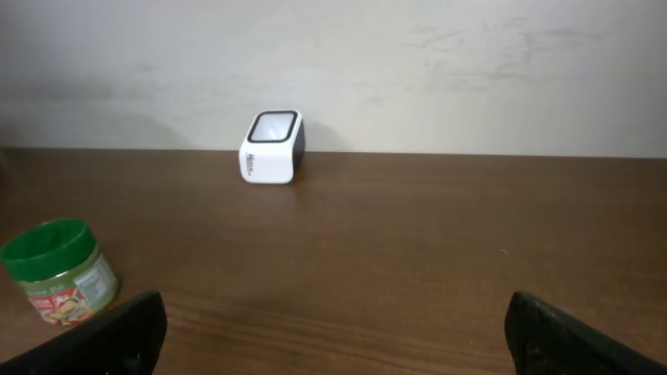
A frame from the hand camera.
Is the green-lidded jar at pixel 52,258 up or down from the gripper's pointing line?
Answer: down
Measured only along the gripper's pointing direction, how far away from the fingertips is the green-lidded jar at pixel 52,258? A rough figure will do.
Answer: approx. 0.16 meters
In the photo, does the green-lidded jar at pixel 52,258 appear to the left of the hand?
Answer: yes
